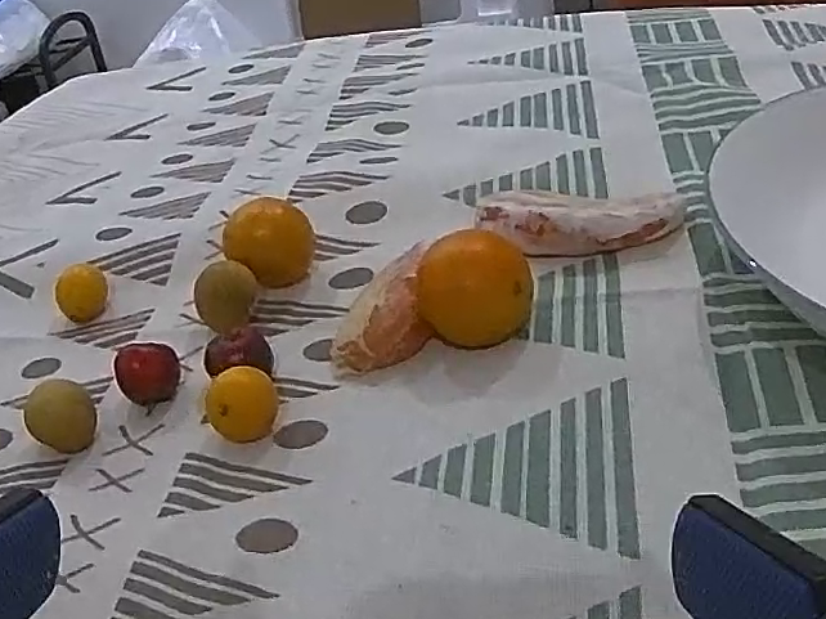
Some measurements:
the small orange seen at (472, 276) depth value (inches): 13.0
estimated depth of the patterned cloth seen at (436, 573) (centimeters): 25.8
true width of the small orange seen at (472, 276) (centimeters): 4.1
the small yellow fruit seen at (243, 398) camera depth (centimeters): 31.7
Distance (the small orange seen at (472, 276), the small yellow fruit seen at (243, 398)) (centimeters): 8.8
